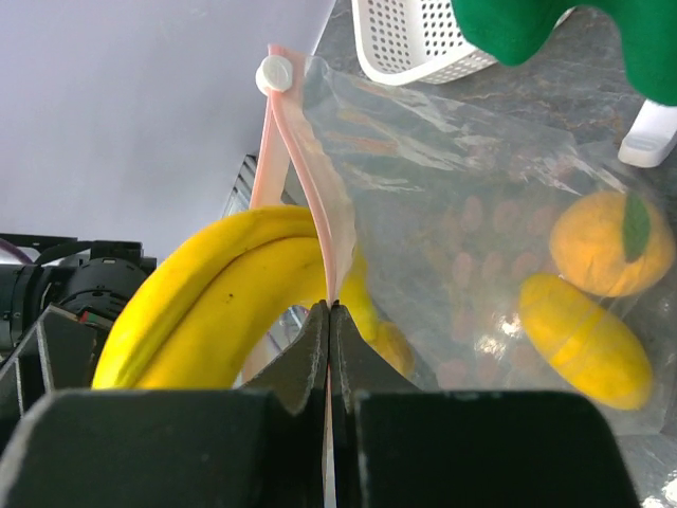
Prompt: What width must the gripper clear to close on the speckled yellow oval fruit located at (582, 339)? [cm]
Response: About 6.2 cm across.

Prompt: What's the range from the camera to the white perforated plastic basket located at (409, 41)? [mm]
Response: 501 mm or so.

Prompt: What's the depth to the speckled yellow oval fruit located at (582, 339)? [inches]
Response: The depth is 12.6 in.

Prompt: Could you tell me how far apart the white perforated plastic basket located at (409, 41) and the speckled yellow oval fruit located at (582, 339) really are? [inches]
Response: Approximately 15.2 in.

